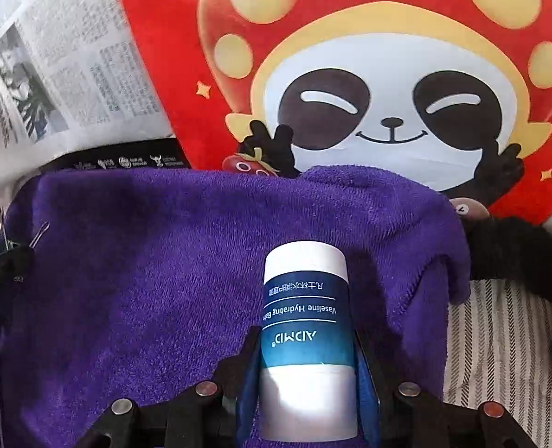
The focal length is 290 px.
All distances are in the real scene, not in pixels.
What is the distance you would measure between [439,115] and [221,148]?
103mm

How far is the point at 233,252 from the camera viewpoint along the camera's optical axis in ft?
0.484

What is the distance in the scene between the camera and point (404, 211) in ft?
0.359

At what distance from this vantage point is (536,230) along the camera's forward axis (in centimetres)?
11.0

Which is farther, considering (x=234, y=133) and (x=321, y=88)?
(x=234, y=133)

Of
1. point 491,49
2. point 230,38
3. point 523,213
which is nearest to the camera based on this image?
point 491,49

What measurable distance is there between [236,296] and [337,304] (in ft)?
0.195

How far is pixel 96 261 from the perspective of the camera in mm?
163

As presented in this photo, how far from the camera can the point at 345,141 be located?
0.116m

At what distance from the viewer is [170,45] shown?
0.101 metres

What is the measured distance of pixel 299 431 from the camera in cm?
6.8

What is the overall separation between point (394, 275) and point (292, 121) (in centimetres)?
8.0

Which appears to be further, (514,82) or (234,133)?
(234,133)

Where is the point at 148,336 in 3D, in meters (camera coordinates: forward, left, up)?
(0.131, 0.069, -0.056)

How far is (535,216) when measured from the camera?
11.2 cm

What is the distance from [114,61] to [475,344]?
23.3cm

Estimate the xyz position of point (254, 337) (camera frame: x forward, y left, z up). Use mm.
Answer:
(96, 8, -40)

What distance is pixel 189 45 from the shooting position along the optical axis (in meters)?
0.100

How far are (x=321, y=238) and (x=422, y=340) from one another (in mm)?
64

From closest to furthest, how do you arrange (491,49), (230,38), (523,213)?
(491,49), (230,38), (523,213)

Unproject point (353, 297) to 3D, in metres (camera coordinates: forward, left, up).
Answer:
(0.123, -0.035, -0.033)

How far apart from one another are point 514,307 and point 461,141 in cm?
10.0

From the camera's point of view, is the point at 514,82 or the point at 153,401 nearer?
the point at 514,82
